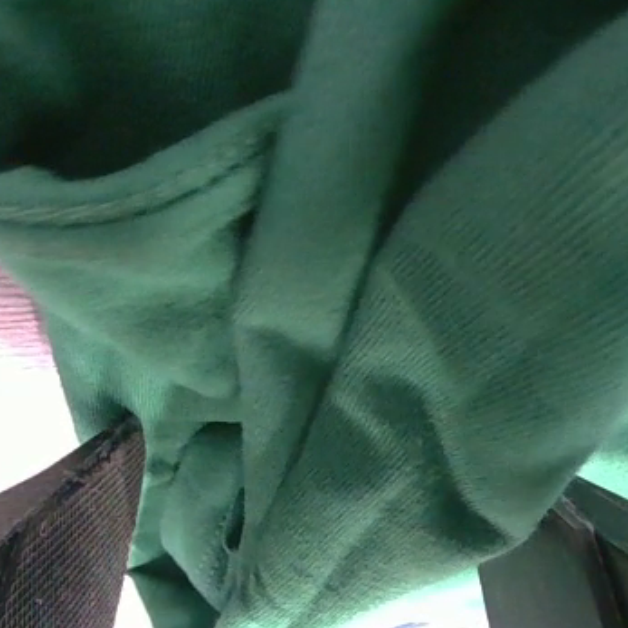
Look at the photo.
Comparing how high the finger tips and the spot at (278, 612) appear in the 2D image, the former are higher.
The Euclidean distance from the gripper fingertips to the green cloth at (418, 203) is 7.6 cm.
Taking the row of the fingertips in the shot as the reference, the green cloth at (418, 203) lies above it.
